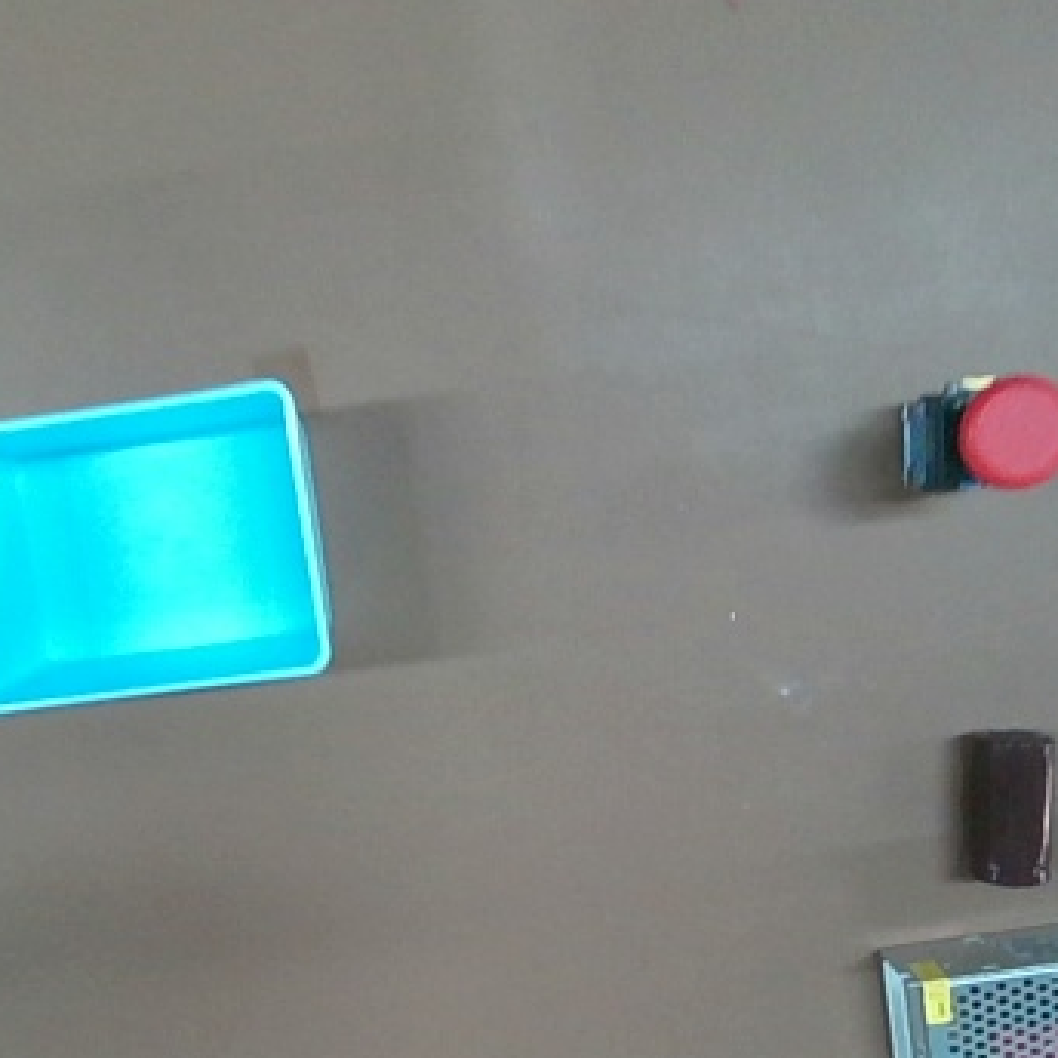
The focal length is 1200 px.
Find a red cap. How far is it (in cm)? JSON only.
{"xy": [1019, 425], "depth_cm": 41.4}
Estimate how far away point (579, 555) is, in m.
0.507
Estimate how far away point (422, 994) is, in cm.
54.7
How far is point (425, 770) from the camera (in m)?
0.528
